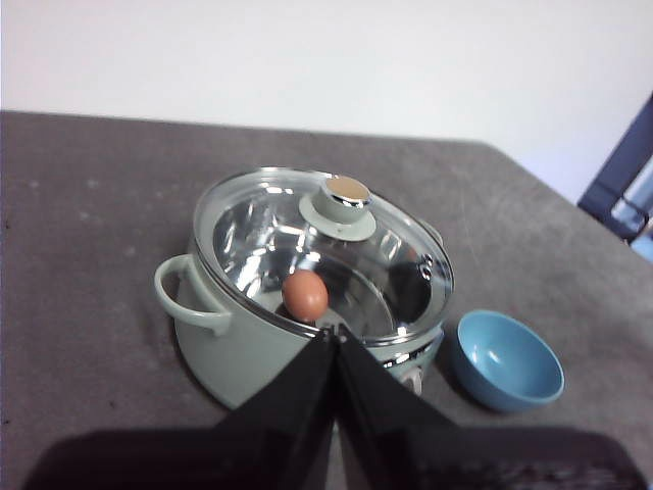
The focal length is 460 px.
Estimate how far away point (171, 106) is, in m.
0.807
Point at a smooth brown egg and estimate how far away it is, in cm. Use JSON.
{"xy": [304, 294], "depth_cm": 43.4}
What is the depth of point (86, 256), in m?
0.507
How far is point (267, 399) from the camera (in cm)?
8.8
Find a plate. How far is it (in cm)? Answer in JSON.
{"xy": [509, 359], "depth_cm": 53.2}
